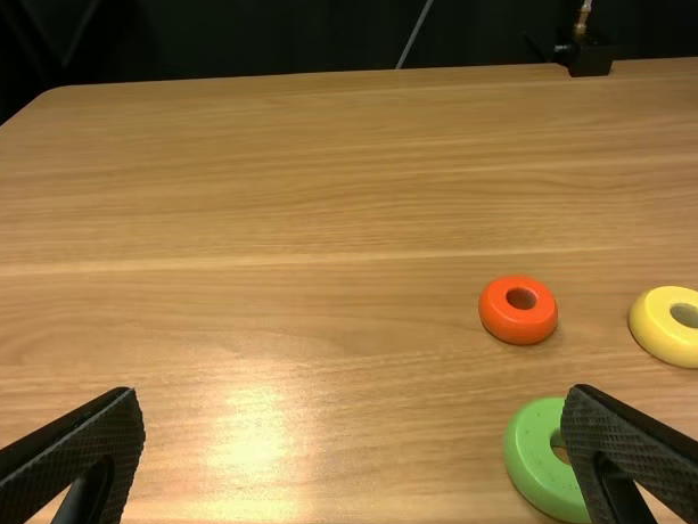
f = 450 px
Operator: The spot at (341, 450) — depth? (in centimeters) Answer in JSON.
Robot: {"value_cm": 21.2}
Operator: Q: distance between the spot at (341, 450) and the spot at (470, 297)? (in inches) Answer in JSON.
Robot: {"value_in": 4.9}
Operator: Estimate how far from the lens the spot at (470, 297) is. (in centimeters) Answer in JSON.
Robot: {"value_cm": 28.0}
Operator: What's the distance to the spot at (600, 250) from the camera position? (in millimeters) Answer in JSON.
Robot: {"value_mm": 308}
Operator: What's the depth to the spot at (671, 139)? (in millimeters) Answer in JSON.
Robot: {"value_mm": 414}
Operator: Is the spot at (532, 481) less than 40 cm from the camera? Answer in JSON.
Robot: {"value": true}
